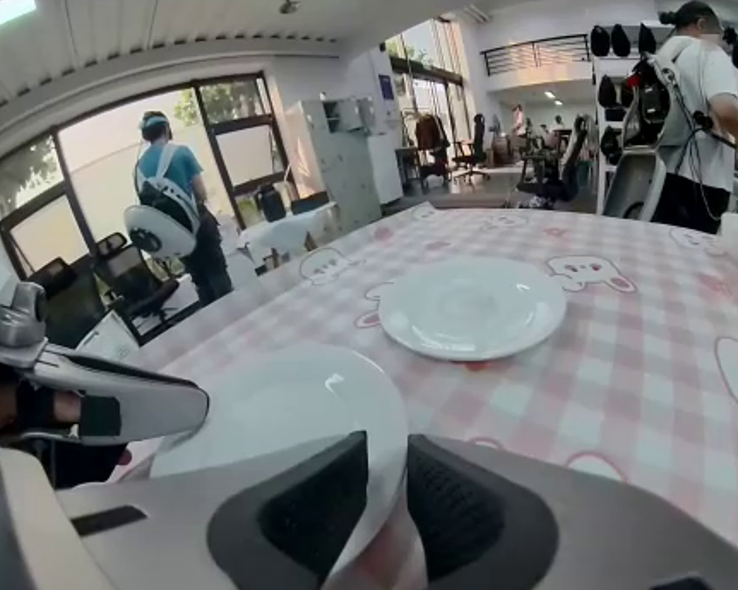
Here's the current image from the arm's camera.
depth of the spot at pixel (475, 313): 0.20 m.
the spot at pixel (485, 202) depth estimate: 2.98 m.
closer to viewer the spot at pixel (463, 312) vs the spot at pixel (487, 168): The spot at pixel (463, 312).
camera-to-spot at pixel (297, 135) distance: 2.97 m.
closer one (the spot at pixel (586, 132), the spot at pixel (302, 339)): The spot at pixel (302, 339).
straight-line distance the spot at pixel (485, 202) to the spot at pixel (297, 135): 2.52 m.
